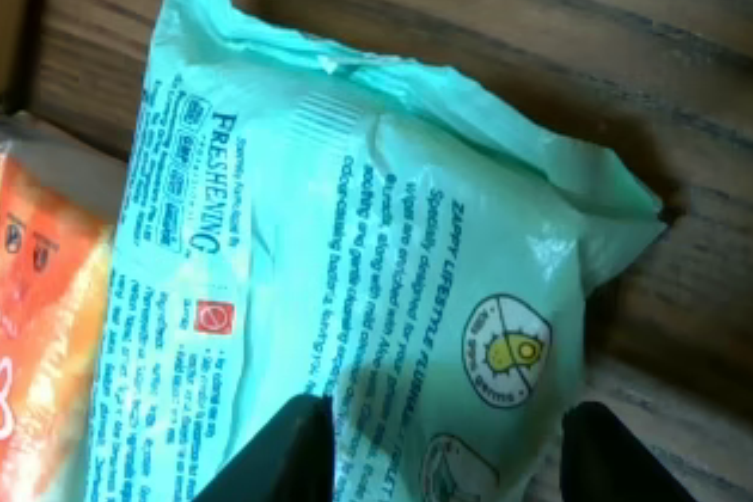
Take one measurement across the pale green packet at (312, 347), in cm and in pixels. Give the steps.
True size ≈ 6.4 cm
Endpoints: (115, 254), (539, 454)
Apparent size = √((539 − 115)² + (454 − 254)²) = 469 px
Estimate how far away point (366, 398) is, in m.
0.095
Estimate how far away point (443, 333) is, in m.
0.089
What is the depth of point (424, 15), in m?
0.118
